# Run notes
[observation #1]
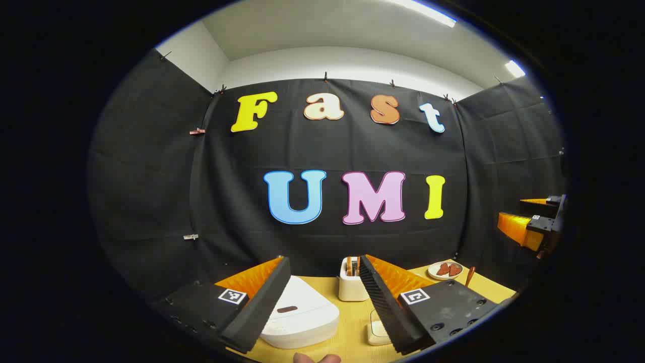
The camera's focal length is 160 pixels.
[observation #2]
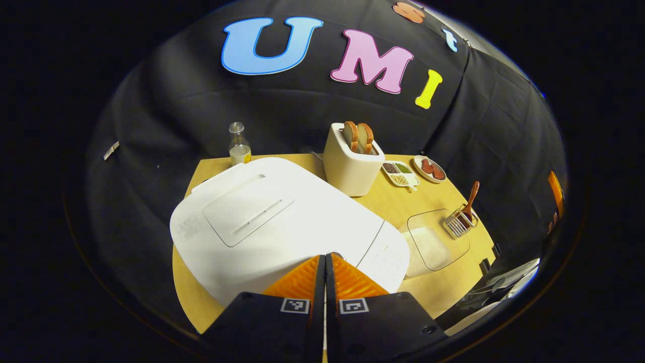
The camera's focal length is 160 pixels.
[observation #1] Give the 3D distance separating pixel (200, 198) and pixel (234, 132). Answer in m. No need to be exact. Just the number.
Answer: 0.50
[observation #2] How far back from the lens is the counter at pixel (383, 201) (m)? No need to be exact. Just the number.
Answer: 0.49
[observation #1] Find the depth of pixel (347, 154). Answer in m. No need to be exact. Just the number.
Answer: 0.83
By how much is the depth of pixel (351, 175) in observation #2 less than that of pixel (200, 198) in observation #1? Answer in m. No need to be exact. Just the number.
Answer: 0.37
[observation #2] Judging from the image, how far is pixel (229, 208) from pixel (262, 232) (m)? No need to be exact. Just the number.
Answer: 0.06
